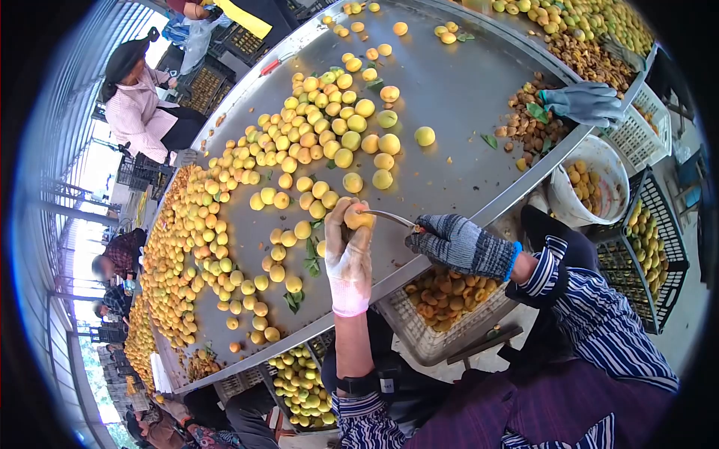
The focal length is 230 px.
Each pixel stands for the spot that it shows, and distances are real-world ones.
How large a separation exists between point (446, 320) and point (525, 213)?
1.414 feet

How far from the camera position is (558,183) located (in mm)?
508

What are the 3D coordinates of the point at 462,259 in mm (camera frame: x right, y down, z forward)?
(107, 31, 239)

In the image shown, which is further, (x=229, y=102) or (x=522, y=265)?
(x=229, y=102)

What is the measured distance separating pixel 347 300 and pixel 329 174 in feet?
1.095

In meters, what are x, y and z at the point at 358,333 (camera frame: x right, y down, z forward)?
(-0.011, 0.147, 0.308)

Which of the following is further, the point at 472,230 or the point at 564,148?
the point at 564,148

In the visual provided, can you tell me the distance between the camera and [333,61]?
589mm

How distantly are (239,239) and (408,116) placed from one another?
60.7cm

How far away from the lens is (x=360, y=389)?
0.971 feet

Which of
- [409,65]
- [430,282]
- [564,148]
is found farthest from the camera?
[430,282]

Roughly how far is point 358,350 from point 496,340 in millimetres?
605

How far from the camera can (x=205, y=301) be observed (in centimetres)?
70.9

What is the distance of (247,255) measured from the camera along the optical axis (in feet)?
2.086

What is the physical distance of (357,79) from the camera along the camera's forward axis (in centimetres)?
55.5

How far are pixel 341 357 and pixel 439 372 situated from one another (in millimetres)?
624

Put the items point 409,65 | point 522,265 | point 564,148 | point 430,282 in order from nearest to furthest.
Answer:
point 522,265 < point 564,148 < point 409,65 < point 430,282

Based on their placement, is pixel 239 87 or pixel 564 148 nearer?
pixel 564 148

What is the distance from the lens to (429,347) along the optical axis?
23.19 inches

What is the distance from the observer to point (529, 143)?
35.4 centimetres

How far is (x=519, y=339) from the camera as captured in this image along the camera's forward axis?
1.971ft

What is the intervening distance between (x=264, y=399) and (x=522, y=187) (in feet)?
3.381

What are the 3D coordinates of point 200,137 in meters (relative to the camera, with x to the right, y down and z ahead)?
(-0.808, -0.463, 0.839)
